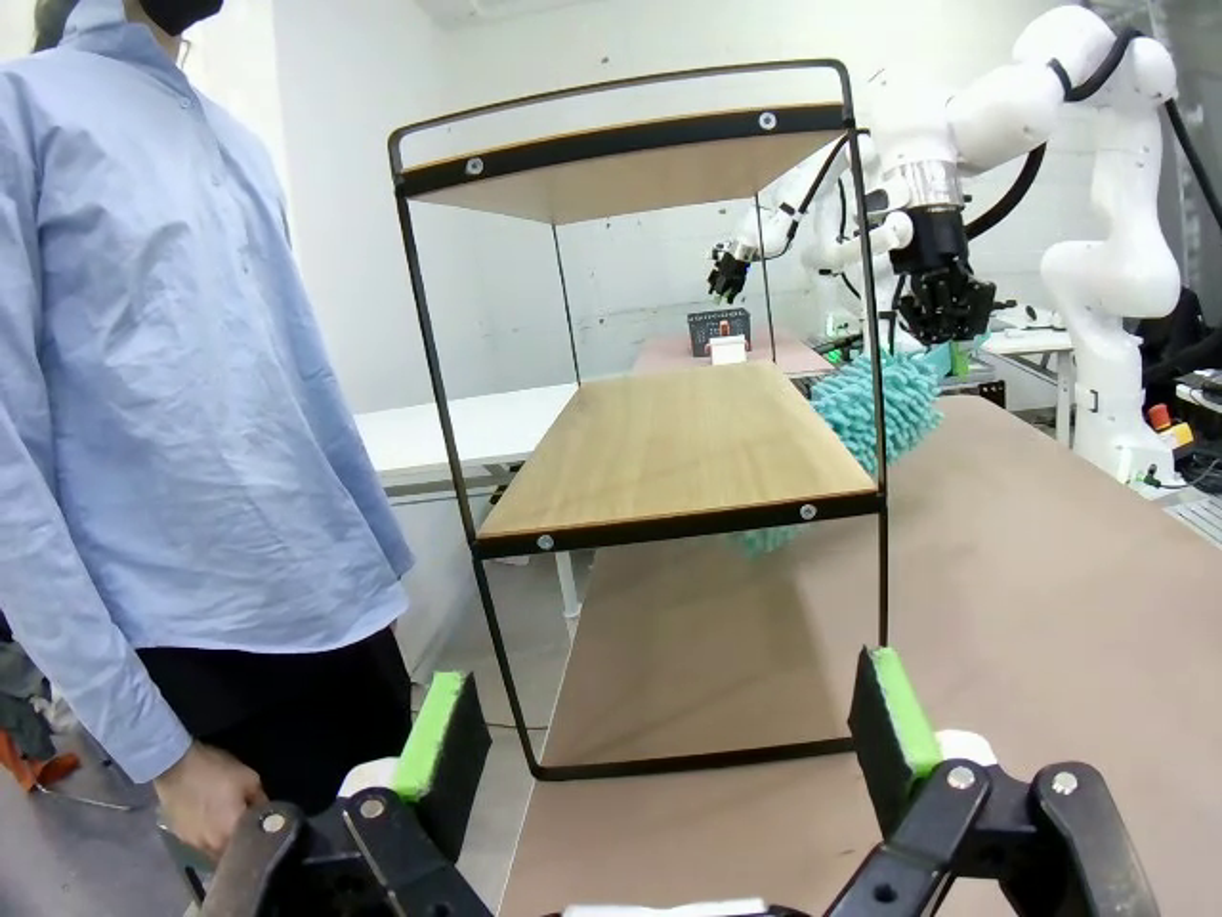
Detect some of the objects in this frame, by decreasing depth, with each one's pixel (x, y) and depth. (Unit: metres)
1. white table: [1014, 342]; 1.906 m
2. white table: [405, 446]; 1.365 m
3. teal fluffy duster: [842, 398]; 0.609 m

